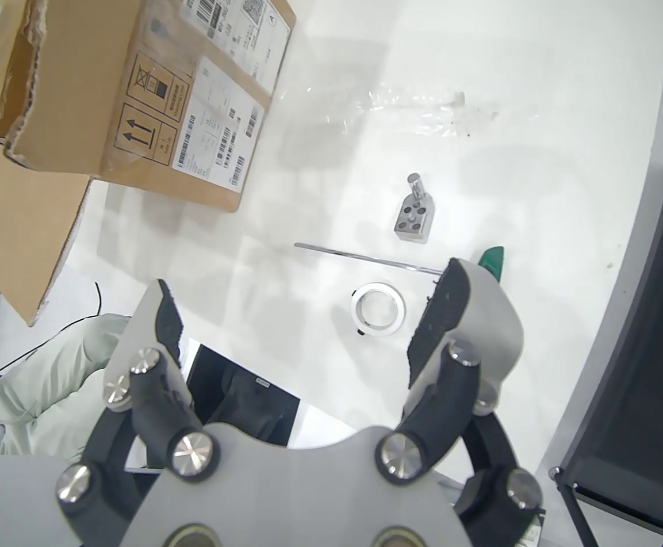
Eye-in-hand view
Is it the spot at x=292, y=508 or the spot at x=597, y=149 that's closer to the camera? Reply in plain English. The spot at x=292, y=508 is in front.
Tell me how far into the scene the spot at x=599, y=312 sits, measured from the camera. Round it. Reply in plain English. It's roughly 20 cm from the lens.
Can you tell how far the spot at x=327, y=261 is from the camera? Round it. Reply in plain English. About 28 cm.
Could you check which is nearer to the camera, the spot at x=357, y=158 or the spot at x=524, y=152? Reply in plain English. The spot at x=524, y=152, by the look of it.
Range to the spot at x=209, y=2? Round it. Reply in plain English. Somewhere near 19 cm.
